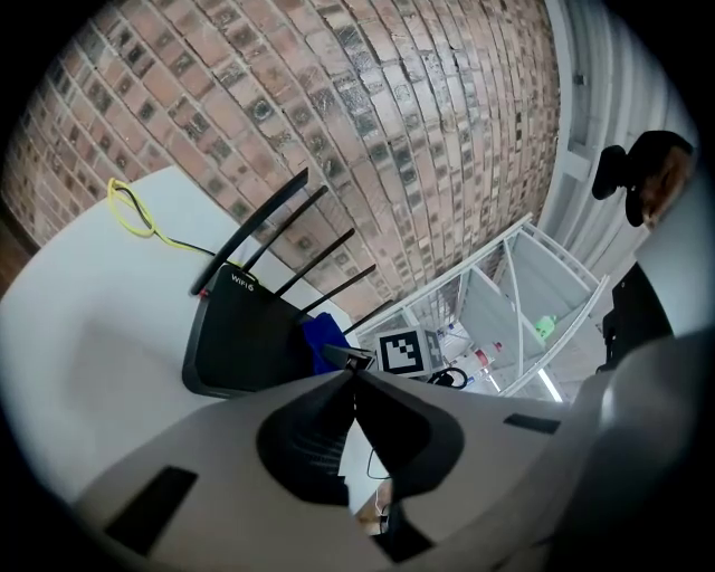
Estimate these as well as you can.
Can you see whether the spot at (385,317) or the spot at (362,251) is farther from the camera? spot at (385,317)
What's the z-distance of the spot at (437,225) from the camera? [cm] A rough figure will do. Number only. 63
From this vantage point, how far off is the spot at (508,292)? [cm] A rough figure will do. Number only. 117
So how far away from us is the spot at (406,278) in this picture? [cm] A rough figure will do. Number only. 81
Let me know the depth of the spot at (245,245). [cm] A rough figure will do. Number only. 37
Does the spot at (450,249) lie beyond 200 centimetres of the camera? No
